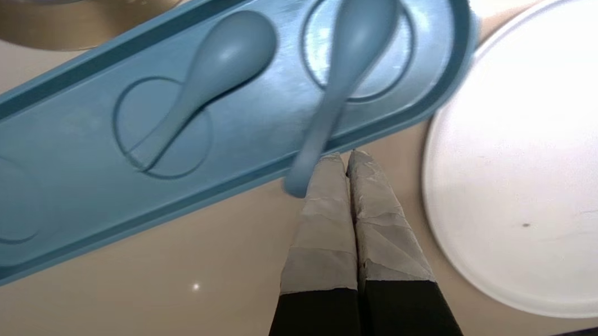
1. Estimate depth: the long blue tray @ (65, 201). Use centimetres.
28.2 centimetres
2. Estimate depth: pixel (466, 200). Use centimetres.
27.9 centimetres
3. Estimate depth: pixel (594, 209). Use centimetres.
26.9 centimetres
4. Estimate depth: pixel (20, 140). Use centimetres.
27.6 centimetres
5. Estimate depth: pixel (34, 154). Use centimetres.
27.7 centimetres
